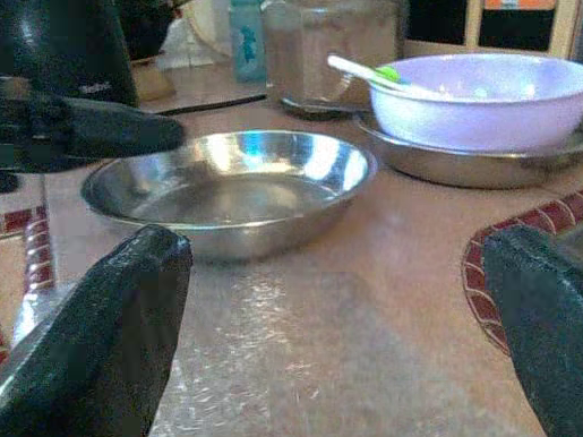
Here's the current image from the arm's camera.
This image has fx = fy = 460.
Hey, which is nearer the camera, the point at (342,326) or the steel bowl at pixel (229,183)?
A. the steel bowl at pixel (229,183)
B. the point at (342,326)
B
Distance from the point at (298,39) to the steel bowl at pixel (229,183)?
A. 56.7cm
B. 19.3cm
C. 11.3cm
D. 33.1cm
B
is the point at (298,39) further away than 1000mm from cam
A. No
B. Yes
A
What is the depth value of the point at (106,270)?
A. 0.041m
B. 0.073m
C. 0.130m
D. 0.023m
B
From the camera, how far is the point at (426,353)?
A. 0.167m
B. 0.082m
A
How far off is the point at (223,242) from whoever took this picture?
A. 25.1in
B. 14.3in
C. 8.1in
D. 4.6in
C
